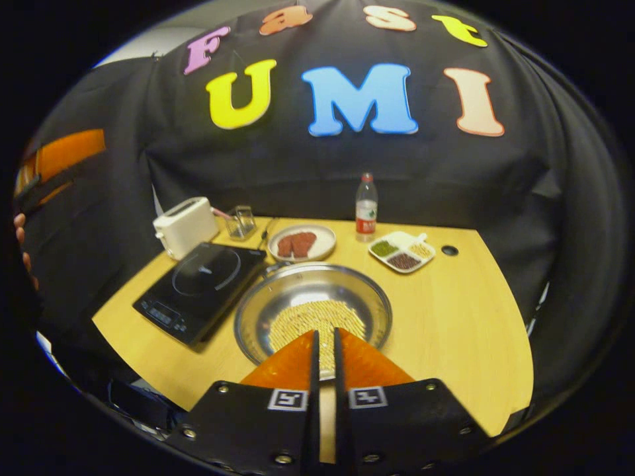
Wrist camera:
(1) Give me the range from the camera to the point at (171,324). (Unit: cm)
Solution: That's 31 centimeters.
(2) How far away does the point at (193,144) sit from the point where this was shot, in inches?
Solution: Estimated at 28 inches.
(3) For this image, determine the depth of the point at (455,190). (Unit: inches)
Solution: Around 23 inches.
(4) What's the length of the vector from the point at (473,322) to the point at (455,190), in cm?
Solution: About 48 centimeters apart.
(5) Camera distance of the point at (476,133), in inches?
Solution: I'd say 17 inches.
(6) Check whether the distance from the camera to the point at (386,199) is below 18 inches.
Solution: nope
